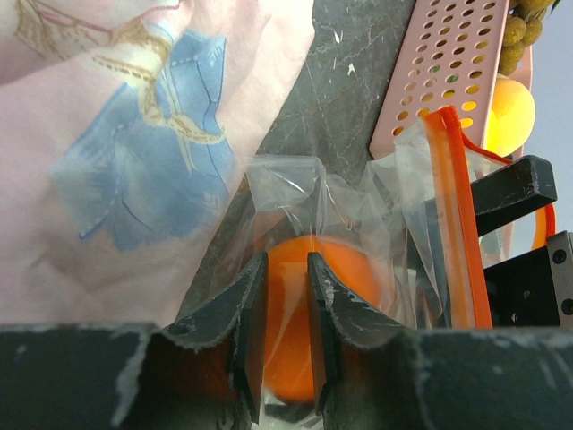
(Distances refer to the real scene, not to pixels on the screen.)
The direct distance between point 549,110 and point 236,356 works out to 73.3cm.
Point 406,350 appears at a camera distance of 3.7cm.
Along the camera's viewing axis, point 549,110 is 60.4cm out.
From the viewpoint of this photo, point 161,321 is 13.0cm away.
The image puts point 123,168 at a depth of 10.4cm.
Seen from the camera, point 546,60 lies at a depth of 58.6cm.
Point 161,321 lies at a distance from point 406,350 of about 11.4cm.
The real-world distance between point 64,158 and point 546,60 is approximately 74.4cm.
